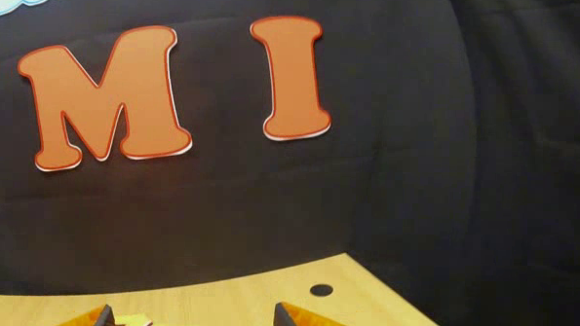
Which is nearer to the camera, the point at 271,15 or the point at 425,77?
the point at 271,15

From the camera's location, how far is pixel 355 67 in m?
0.702

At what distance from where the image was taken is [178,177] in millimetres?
628

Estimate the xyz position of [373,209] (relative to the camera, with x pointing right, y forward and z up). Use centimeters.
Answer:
(22.3, 78.9, -13.1)

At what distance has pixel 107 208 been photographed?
0.590m

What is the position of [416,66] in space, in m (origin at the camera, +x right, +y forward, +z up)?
(0.349, 0.740, 0.274)

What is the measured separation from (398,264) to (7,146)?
3.581ft

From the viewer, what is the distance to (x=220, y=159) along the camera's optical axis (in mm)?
648

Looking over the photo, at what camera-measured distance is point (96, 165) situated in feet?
1.848

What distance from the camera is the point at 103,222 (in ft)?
1.948

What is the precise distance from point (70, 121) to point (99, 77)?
123mm

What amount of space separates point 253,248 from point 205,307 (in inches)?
7.84

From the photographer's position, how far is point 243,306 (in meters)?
0.599

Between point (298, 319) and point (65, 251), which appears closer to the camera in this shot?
point (298, 319)

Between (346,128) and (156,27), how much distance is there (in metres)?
0.486

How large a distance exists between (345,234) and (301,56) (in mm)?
497

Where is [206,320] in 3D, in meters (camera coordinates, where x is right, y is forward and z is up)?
(-0.145, 0.541, -0.361)

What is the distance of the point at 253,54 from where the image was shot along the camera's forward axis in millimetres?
624

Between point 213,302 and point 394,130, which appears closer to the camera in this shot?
point 213,302

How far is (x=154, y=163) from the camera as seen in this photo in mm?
605

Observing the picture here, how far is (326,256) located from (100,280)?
0.584 metres
